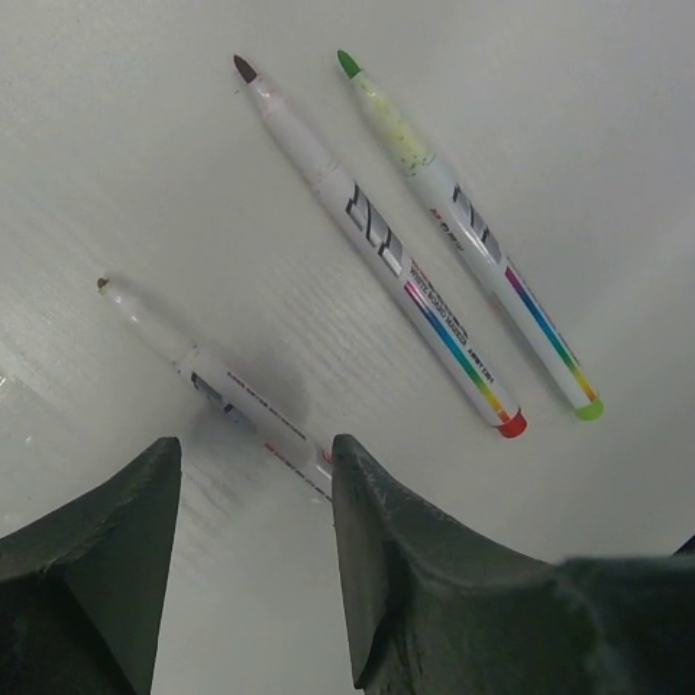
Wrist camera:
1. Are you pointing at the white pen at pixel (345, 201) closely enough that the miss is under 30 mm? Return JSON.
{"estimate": false}
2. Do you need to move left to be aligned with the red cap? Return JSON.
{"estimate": false}
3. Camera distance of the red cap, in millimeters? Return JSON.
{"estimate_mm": 176}
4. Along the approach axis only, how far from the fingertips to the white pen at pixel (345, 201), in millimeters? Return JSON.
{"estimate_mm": 47}
